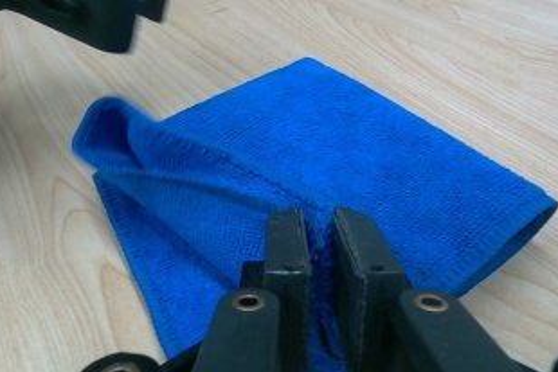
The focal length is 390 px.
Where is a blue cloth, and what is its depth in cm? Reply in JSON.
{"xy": [299, 139], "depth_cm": 18.3}
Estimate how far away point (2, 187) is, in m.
0.21
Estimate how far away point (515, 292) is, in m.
0.15
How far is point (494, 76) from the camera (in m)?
0.23
